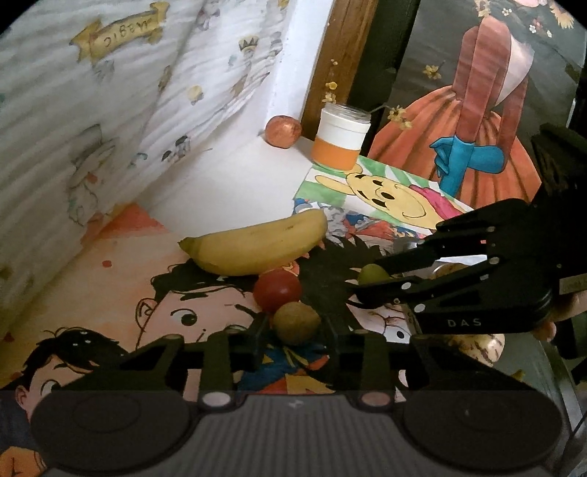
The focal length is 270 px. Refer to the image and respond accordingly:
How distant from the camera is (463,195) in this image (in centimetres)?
70.4

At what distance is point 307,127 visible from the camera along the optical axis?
497 millimetres

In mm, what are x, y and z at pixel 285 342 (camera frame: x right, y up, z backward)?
(-6, -53, -158)

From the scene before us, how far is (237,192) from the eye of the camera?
29.7 centimetres

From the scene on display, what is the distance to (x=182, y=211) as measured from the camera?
241 mm

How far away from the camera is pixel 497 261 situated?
0.433 feet

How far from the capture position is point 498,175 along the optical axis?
636 millimetres

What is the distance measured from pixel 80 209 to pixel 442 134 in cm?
79.2

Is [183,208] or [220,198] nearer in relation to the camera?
[183,208]

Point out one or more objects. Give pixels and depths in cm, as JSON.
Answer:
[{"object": "small red tomato", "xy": [277, 290], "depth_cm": 16.9}, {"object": "green round fruit", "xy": [372, 274], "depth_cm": 21.1}, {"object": "yellow banana", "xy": [257, 244], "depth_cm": 19.2}, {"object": "brown-yellow round fruit", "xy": [296, 323], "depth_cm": 15.3}, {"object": "red apple", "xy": [283, 131], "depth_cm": 43.2}]

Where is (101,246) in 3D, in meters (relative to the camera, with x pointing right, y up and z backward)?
(-0.144, 0.007, -0.165)

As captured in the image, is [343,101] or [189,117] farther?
[343,101]

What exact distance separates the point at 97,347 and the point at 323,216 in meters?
0.21

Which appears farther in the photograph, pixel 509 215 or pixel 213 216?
pixel 213 216

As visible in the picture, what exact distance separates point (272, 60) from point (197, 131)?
0.18m

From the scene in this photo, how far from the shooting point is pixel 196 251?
0.18 m

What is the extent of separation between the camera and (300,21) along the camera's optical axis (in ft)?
1.21

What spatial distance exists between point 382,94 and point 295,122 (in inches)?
13.21
